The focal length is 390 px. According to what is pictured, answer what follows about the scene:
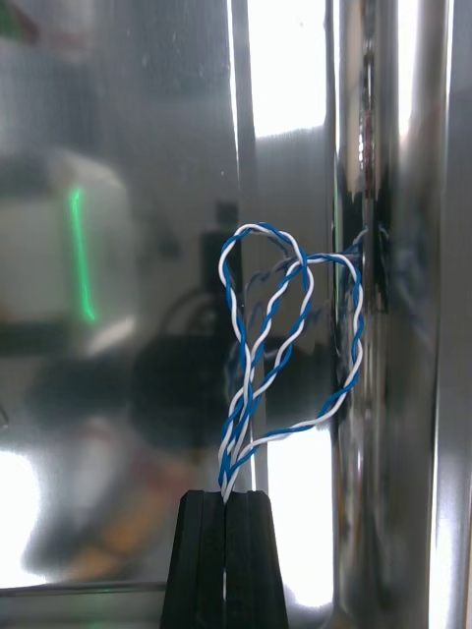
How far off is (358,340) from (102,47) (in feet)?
0.38

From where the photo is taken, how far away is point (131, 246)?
0.12 meters

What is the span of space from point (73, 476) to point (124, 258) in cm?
7.9

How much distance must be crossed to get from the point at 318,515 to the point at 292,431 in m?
0.03

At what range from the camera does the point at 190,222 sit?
0.396ft

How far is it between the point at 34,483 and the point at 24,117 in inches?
4.78

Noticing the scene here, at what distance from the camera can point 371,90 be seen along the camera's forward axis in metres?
0.11

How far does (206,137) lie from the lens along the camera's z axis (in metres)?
0.12

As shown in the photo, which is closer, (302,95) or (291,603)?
(302,95)

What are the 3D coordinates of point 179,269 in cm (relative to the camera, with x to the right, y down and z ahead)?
(-1.5, -1.4, 12.3)

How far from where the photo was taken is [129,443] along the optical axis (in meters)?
0.13

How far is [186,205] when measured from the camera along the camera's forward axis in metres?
0.12

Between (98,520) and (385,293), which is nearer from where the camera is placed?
(385,293)

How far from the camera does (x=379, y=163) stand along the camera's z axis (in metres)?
0.11

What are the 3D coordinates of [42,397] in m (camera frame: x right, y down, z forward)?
(-0.063, 0.028, 0.131)

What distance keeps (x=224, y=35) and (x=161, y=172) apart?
0.04m

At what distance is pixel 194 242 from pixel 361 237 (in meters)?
0.05

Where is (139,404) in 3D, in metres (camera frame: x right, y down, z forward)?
(-0.030, 0.031, 0.131)

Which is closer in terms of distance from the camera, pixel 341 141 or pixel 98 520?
pixel 341 141

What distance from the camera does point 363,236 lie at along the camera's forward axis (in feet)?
0.39

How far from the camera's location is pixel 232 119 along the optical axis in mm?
115
